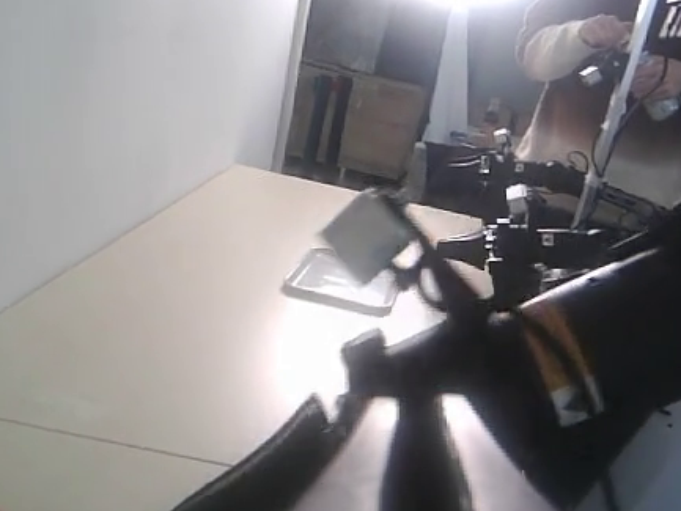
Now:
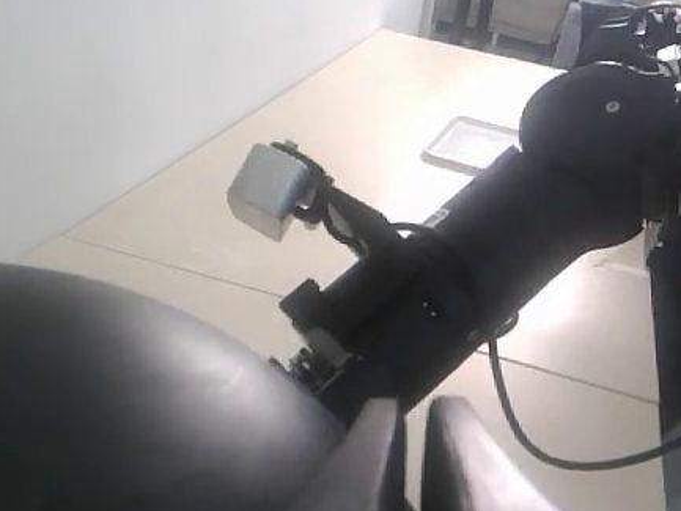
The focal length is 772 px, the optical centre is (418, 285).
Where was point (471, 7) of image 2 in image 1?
[320, 144]
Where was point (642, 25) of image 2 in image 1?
[485, 165]
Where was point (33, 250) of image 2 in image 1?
out of view
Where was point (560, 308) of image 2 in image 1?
hidden
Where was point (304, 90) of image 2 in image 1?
[156, 225]
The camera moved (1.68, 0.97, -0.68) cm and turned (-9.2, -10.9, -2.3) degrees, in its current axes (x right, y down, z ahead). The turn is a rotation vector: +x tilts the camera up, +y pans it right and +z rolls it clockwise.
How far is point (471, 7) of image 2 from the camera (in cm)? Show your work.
Same point in image 1: (320, 144)
Lens distortion: small
With the camera's turn undone = (320, 144) rotated by (9.2, 10.9, 2.3) degrees = (475, 11)
Shift in x = 475 − 471 = 4 px, too small to triangulate
Depth ≈ 329.1 cm
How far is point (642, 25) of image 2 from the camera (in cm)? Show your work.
Same point in image 1: (485, 165)
Lens distortion: small
With the camera's turn undone = (485, 165) rotated by (9.2, 10.9, 2.3) degrees = (651, 32)
Shift in x = 651 − 642 = 9 px, too small to triangulate
Depth ≈ 172.6 cm
